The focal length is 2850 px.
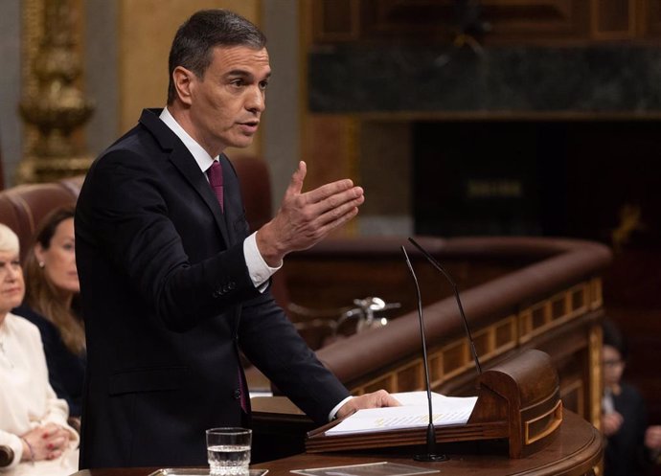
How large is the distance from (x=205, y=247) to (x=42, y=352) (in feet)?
10.3

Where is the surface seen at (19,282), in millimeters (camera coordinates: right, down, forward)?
(-851, 121, 7797)

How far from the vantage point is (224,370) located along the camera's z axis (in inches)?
205

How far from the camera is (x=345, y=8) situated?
1587 cm

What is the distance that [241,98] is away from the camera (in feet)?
16.9

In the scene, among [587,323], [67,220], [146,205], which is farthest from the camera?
[587,323]

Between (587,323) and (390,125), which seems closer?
(587,323)

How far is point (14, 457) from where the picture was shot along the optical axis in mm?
7527

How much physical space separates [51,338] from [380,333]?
112 centimetres

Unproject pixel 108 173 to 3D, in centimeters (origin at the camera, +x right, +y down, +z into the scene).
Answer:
(-39, -11, 498)

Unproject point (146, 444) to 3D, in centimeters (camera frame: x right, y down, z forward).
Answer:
(-33, 37, 506)

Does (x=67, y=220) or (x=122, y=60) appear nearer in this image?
(x=67, y=220)

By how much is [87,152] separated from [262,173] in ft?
5.85

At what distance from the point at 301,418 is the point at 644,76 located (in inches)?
387

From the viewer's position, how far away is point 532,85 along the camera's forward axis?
15.5 m

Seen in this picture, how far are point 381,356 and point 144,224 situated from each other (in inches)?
120

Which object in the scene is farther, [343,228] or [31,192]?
[343,228]

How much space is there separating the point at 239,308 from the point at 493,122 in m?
11.7

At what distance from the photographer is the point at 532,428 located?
4805 millimetres

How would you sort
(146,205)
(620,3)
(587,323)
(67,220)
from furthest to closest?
(620,3), (587,323), (67,220), (146,205)

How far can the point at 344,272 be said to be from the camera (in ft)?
47.2

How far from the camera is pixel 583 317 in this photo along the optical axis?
39.4ft

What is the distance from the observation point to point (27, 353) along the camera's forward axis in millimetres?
8102
